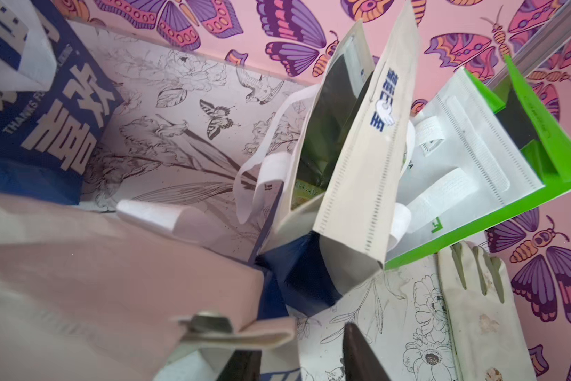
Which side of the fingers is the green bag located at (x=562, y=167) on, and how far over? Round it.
19 cm to the right.

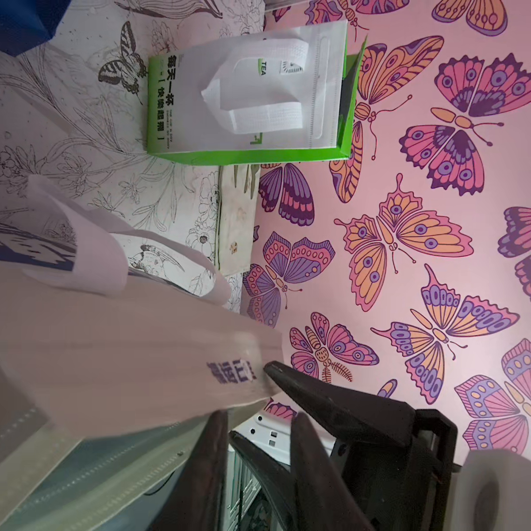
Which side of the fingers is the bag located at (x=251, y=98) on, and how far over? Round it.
1 cm to the left.

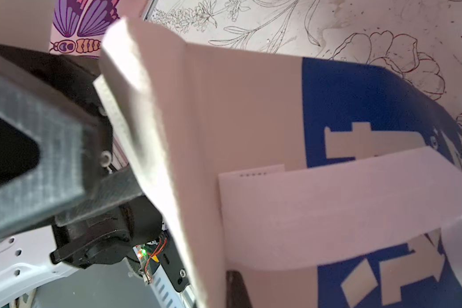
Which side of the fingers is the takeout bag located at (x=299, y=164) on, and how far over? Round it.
3 cm to the right.

